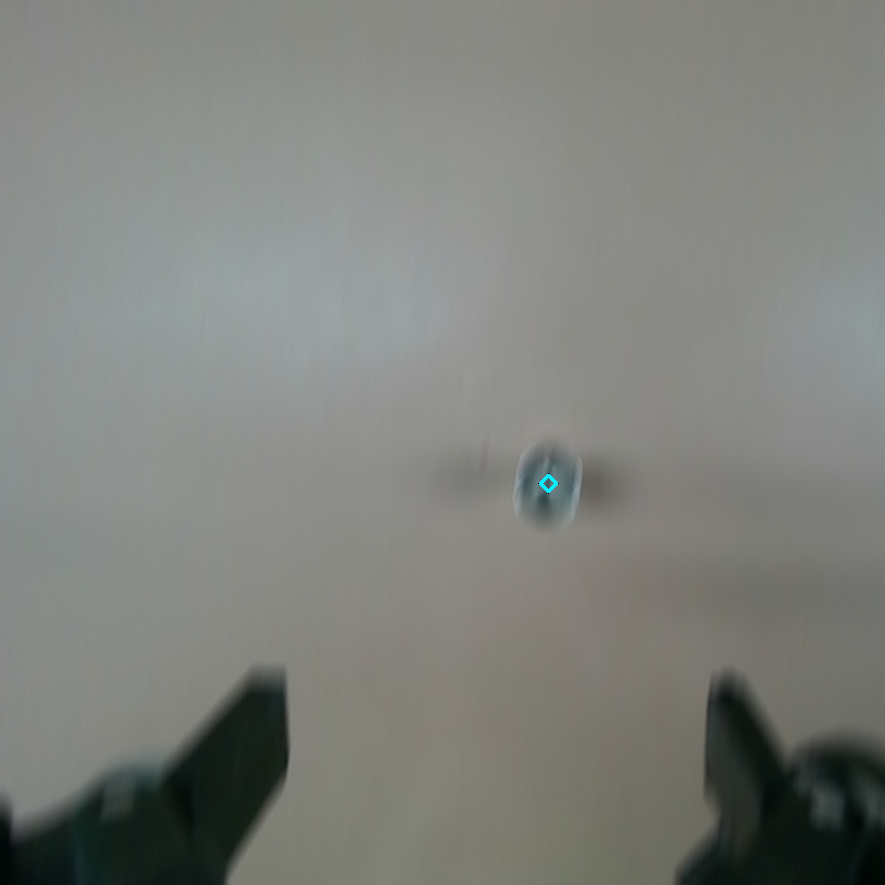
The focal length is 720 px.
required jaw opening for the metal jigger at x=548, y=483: 5.5 cm
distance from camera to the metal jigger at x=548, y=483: 58.3 cm
